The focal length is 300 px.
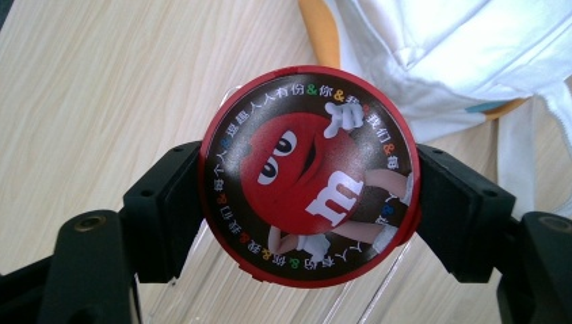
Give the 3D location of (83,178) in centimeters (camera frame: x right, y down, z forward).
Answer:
(-22.0, 1.8, 31.7)

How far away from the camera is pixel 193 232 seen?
7.9 centimetres

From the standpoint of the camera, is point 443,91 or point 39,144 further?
point 39,144

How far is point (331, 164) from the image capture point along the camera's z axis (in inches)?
2.98

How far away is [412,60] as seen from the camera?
227 millimetres

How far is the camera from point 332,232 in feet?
0.25

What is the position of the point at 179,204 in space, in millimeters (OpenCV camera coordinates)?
(-25, 10, 69)

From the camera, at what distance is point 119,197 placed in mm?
309

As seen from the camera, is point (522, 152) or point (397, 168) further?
point (522, 152)

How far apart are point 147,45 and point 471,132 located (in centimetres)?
32.2

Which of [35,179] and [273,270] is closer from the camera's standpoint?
[273,270]

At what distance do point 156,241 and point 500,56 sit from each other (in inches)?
10.60

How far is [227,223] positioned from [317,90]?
0.04 meters

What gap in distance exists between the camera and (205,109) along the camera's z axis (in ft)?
0.96

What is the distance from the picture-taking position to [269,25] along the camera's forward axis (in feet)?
0.92

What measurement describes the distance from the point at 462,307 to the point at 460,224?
243mm

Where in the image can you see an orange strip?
(320, 30)

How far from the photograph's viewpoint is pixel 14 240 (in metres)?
0.33
